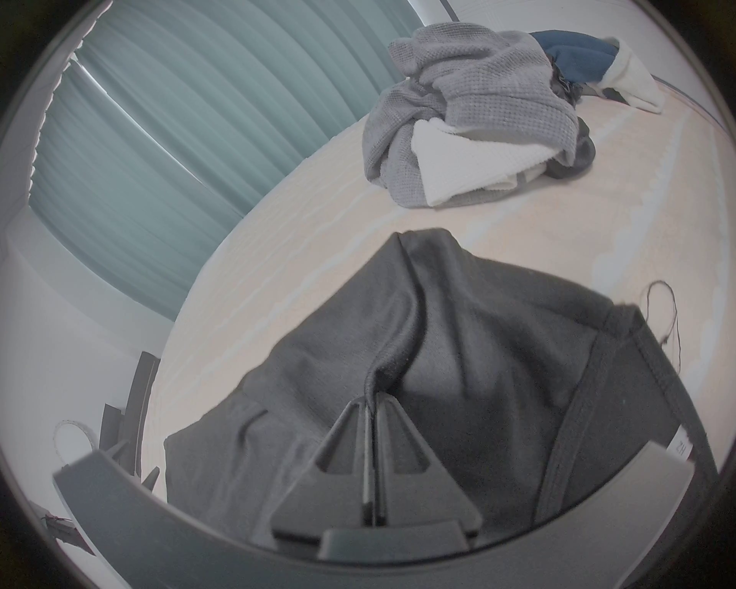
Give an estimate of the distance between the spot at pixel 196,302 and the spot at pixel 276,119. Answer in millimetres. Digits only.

1101

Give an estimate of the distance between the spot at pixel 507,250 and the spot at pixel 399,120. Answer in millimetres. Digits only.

163

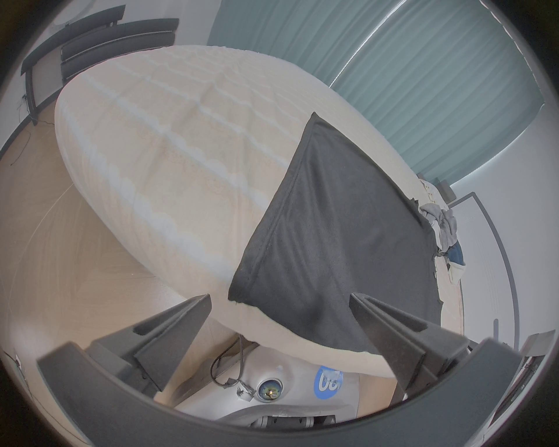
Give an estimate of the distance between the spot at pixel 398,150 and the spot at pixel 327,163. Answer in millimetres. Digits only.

1709

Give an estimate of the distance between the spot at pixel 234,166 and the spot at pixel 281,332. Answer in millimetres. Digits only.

174

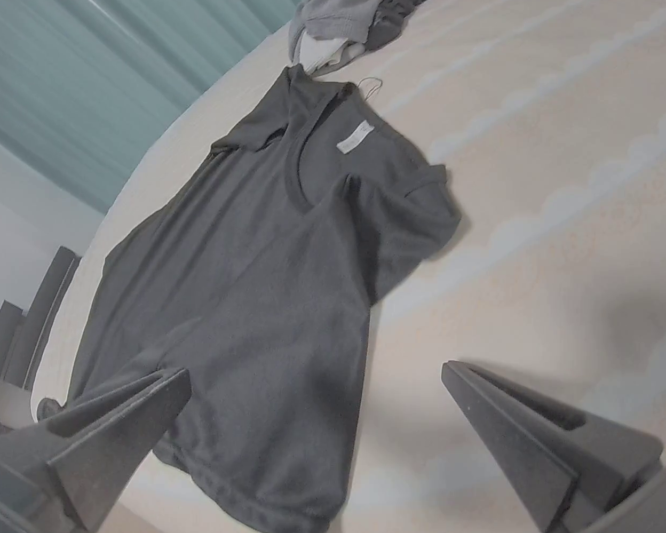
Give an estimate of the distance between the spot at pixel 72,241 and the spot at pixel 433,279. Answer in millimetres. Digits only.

2813

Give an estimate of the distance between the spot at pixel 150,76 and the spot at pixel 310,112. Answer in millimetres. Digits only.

1743

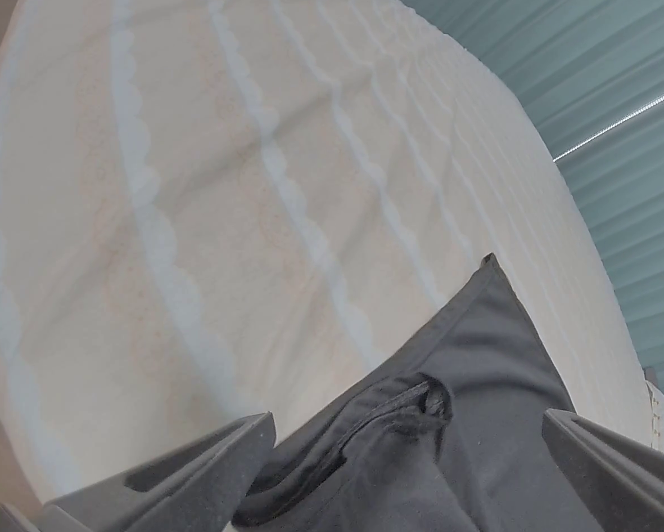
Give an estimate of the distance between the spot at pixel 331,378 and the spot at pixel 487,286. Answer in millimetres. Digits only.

177

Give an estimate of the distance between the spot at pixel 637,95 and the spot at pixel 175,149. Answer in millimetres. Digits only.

1763

